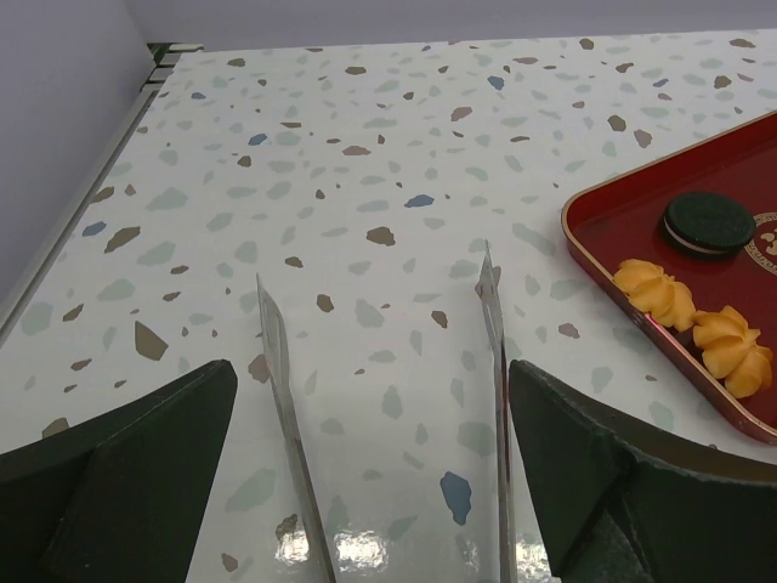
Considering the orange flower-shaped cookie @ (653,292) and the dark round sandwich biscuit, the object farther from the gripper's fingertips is the dark round sandwich biscuit.
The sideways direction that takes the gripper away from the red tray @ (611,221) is left.
